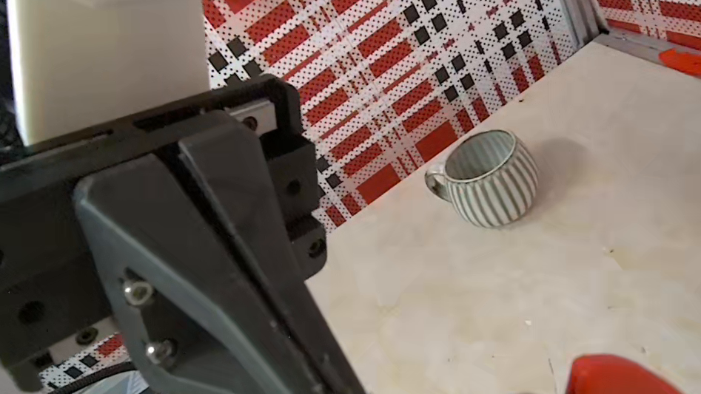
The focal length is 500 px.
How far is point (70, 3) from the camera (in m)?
0.109
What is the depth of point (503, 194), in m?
0.529
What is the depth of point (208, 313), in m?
0.107
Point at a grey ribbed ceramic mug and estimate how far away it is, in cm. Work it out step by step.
Position in the image: (492, 179)
Opposite edges: (458, 145), (522, 217)
Size in pixels = sqrt((522 - 458)^2 + (217 - 145)^2) = 96 px
True size: about 10.8 cm
Distance = focal length * true size / size in pixels = 500 * 10.8 / 96 = 56.2 cm
